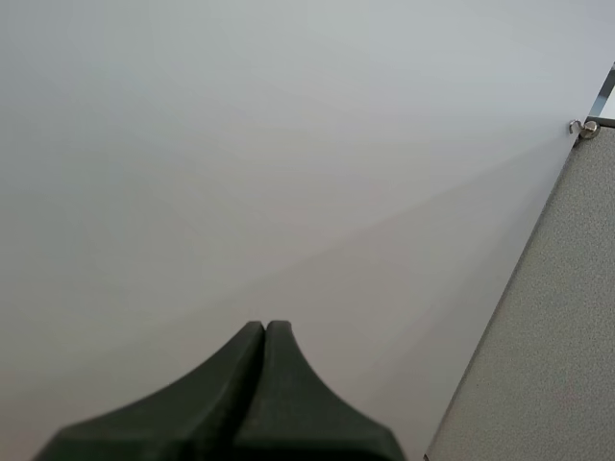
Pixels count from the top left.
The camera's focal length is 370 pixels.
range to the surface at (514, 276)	528 millimeters
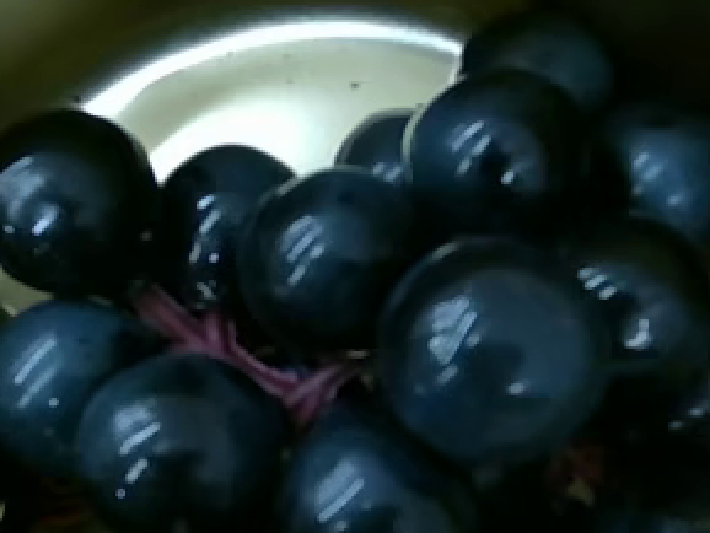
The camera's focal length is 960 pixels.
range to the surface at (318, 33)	141 millimeters
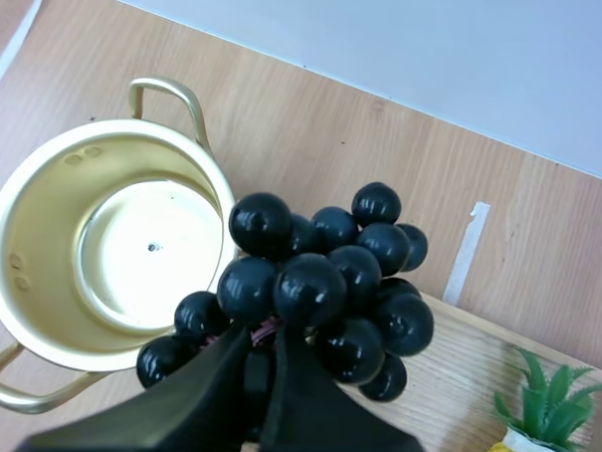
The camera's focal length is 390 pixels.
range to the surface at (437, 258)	312 millimeters
